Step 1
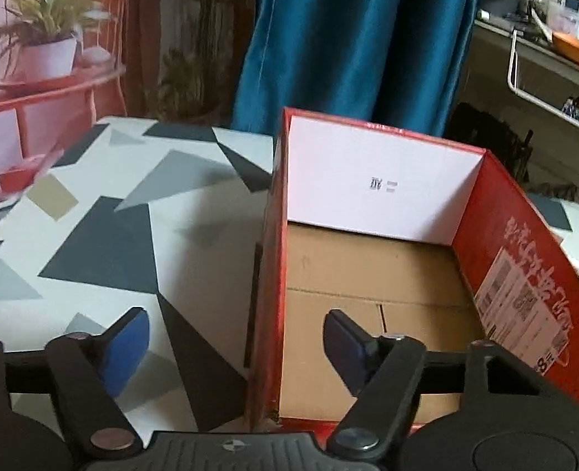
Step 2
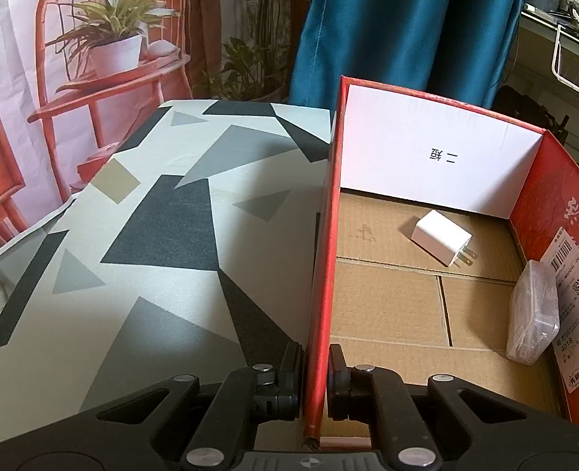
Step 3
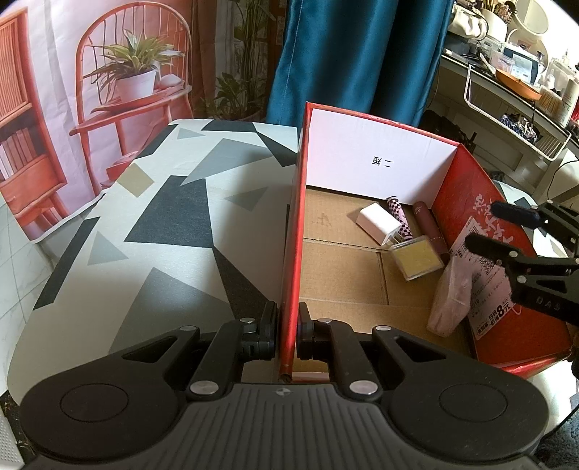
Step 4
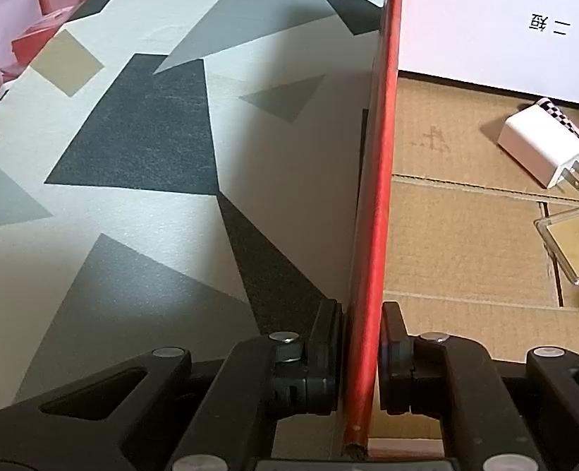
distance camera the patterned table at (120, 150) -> 0.307 m
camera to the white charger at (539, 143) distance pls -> 0.263 m
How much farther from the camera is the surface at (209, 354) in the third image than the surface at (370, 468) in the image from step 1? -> 0.020 m
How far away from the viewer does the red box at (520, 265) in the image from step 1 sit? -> 0.297 m
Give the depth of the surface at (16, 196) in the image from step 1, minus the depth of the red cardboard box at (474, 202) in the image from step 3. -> 0.619 m
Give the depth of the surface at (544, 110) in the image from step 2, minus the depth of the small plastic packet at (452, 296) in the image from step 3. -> 0.761 m
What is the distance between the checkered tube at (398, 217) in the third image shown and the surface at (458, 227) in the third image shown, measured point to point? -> 0.077 m
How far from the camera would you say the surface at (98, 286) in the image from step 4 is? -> 0.248 m
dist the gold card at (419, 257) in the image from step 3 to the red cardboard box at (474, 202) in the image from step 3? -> 0.089 m
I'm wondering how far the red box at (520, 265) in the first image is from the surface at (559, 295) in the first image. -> 0.053 m
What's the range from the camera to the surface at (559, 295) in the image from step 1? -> 0.246 m
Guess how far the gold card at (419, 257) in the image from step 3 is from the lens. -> 0.268 m
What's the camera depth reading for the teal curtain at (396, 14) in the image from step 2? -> 0.397 m
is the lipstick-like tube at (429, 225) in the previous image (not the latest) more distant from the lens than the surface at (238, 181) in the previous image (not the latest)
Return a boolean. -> false
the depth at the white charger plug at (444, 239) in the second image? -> 0.276 m
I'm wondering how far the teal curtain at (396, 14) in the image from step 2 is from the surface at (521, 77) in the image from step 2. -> 0.958 m
